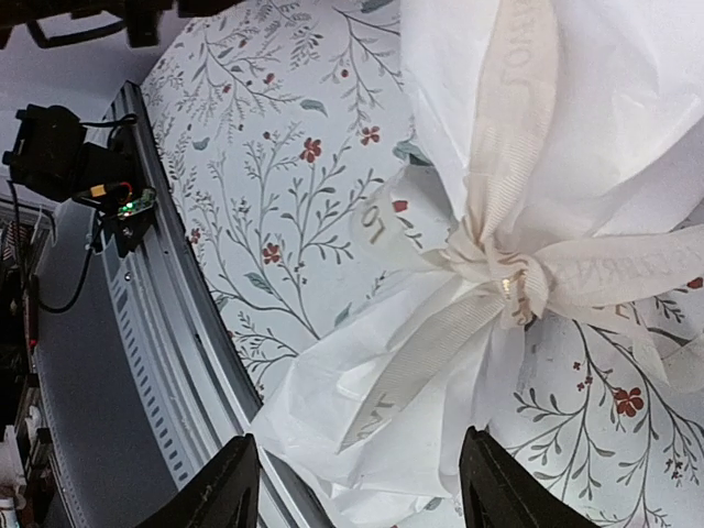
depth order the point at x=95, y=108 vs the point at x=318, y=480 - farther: The point at x=95, y=108
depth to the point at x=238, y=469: 3 inches
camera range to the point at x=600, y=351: 6 inches
